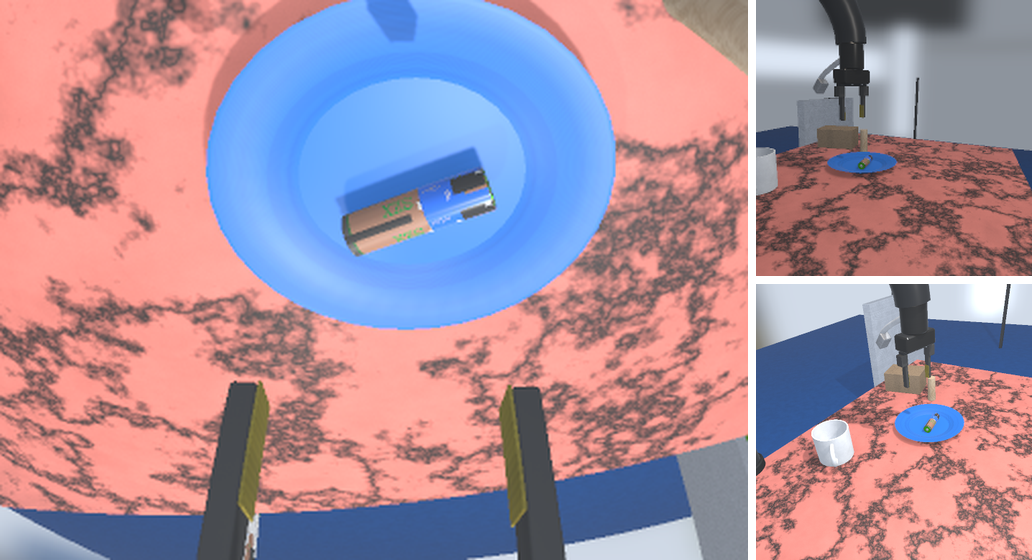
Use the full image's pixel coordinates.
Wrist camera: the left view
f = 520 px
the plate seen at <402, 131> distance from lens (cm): 22.1
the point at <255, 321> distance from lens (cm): 32.0
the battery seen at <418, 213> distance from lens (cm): 23.0
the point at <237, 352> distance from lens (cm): 34.5
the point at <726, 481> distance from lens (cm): 118.6
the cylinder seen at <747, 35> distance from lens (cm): 12.4
